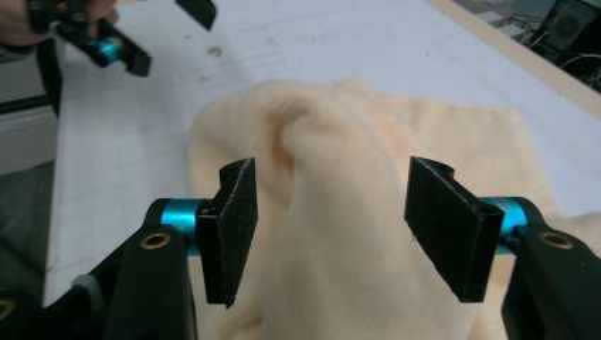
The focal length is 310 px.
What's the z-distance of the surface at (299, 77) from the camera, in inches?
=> 13.5 inches.
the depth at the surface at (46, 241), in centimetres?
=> 29.6 centimetres.
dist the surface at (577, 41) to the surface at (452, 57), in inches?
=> 54.8 inches.
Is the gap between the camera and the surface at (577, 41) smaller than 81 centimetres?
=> No.
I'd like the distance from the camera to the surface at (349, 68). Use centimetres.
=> 35.6 centimetres.
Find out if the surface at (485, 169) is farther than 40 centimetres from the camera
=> No.
